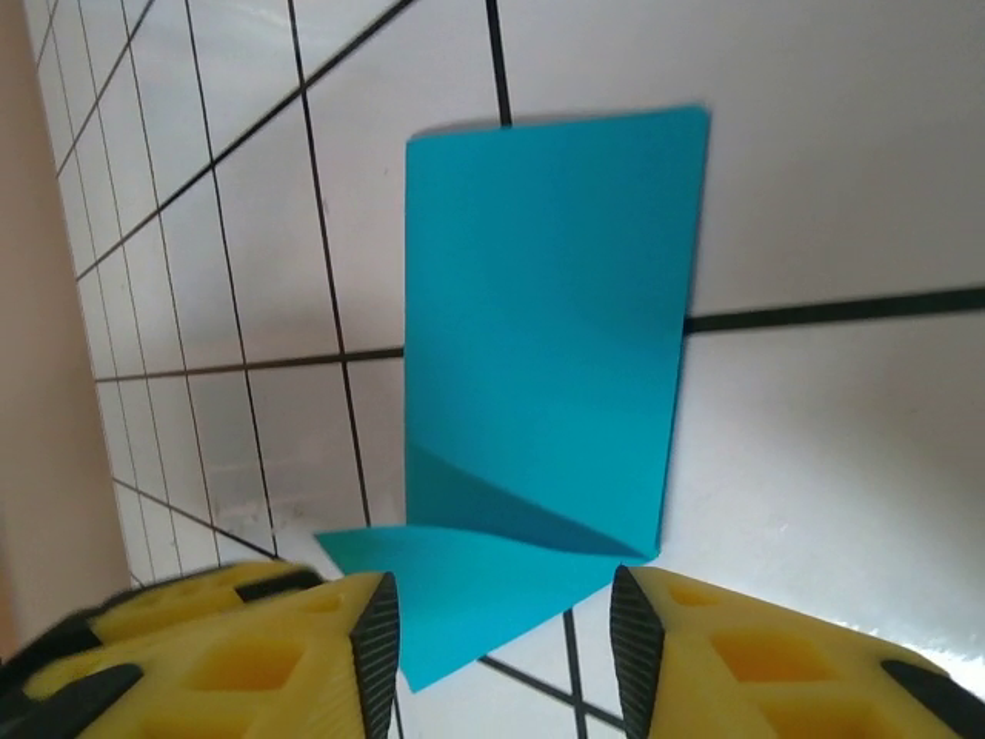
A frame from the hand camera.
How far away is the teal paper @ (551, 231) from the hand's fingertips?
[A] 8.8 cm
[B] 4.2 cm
[A]
